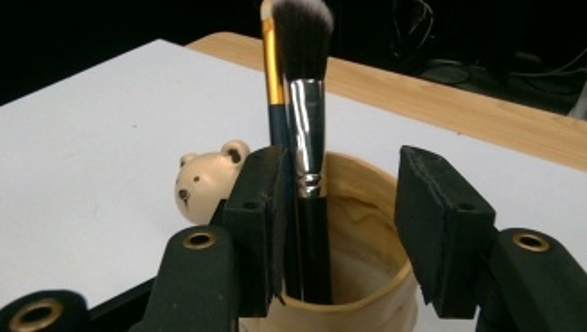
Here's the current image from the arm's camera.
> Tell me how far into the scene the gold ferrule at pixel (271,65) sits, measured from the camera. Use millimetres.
From where the picture was taken, the gold ferrule at pixel (271,65) is about 150 millimetres away.
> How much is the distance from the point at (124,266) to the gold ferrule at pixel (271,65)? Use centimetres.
The straight-line distance between the point at (124,266) and the gold ferrule at pixel (271,65) is 15.3 centimetres.
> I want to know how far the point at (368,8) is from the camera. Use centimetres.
The z-distance from the camera to the point at (368,8) is 134.9 centimetres.
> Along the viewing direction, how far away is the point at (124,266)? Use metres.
The camera sees the point at (124,266) at a depth of 0.229 metres.
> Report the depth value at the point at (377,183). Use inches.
Seen from the camera, the point at (377,183) lies at a depth of 5.9 inches.
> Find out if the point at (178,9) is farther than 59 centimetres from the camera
Yep.
